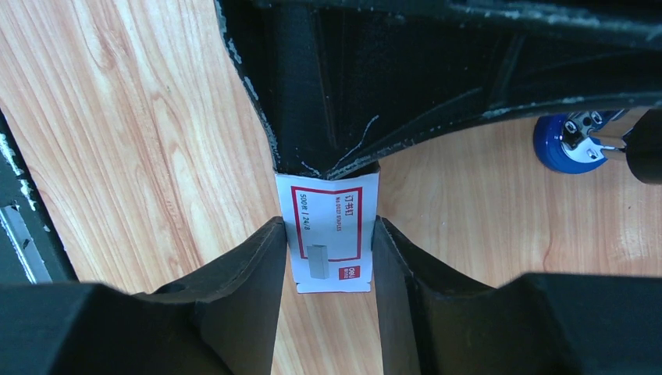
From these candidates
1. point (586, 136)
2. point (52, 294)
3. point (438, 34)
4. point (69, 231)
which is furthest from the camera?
point (69, 231)

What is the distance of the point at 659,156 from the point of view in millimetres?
110

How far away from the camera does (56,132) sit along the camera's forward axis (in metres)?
0.16

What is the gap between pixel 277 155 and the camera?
0.385ft

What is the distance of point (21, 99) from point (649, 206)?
1.033ft

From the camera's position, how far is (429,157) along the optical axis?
0.16 metres

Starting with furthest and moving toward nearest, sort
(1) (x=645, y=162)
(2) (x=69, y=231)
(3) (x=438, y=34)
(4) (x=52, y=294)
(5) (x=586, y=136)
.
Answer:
(2) (x=69, y=231)
(5) (x=586, y=136)
(1) (x=645, y=162)
(3) (x=438, y=34)
(4) (x=52, y=294)

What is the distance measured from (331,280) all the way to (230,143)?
0.264 ft

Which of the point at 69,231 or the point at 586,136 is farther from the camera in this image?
the point at 69,231

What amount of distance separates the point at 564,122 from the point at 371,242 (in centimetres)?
10.5

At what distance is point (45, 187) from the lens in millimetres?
167

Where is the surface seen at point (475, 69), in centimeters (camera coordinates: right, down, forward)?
(3.2, -2.5, 7.2)

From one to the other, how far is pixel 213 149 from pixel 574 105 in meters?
0.14

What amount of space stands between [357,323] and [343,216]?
0.279ft

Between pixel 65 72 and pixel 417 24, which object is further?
pixel 65 72

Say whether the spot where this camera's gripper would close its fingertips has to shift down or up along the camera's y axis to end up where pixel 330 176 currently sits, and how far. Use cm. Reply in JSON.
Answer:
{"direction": "up", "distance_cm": 2.1}

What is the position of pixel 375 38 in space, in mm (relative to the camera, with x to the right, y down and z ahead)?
(11, -34, 78)

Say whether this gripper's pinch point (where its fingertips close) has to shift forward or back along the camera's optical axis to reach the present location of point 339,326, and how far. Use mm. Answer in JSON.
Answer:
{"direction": "forward", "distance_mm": 38}

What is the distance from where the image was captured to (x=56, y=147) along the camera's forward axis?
162mm

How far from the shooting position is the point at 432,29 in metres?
0.07

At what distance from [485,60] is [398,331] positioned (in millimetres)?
68

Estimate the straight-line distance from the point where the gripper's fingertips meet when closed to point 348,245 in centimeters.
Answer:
1.9

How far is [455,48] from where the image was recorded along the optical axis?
0.07m

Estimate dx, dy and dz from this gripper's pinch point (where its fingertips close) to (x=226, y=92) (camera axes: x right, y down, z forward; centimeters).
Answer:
(-4.2, -6.2, 0.7)

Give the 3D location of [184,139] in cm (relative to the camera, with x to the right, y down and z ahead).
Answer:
(-6.9, -2.2, 16.2)

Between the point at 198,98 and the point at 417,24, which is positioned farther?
the point at 198,98

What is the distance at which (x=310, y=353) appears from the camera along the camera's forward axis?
19.2 cm
